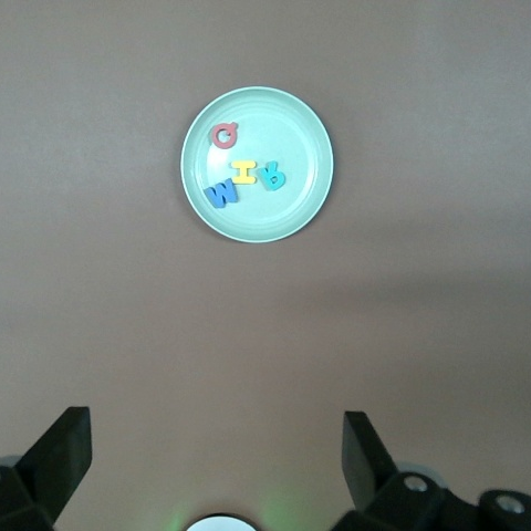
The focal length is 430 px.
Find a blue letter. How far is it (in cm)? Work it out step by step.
Location: (222, 194)
Edges: (209, 200), (234, 189)
Apparent size = √((234 - 209)² + (200 - 189)²) = 27 px
Real size ≈ 3.7 cm
Distance from the camera = focal length · real size / apparent size = 430 · 3.7 / 27 = 58.9 cm
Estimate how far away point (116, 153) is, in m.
0.58
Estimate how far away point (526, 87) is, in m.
0.56
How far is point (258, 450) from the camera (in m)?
0.68
